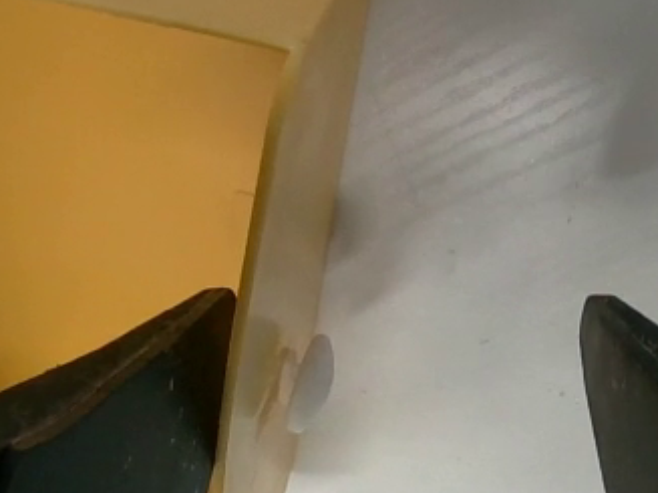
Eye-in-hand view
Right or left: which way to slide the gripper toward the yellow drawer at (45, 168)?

left

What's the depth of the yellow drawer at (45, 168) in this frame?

0.183 meters

